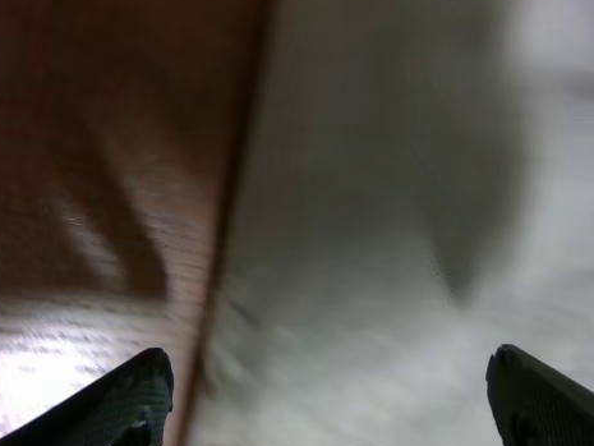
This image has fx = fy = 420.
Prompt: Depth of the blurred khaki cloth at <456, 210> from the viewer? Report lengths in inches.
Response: around 5.8 in

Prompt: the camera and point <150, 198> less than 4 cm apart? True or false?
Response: false

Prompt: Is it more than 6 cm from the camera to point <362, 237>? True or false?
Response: true

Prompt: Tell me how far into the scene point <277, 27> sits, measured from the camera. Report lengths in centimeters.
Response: around 9.8 cm

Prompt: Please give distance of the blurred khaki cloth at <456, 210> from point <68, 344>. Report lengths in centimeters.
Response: around 12.5 cm

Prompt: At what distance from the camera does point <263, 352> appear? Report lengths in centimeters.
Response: around 13.3 cm

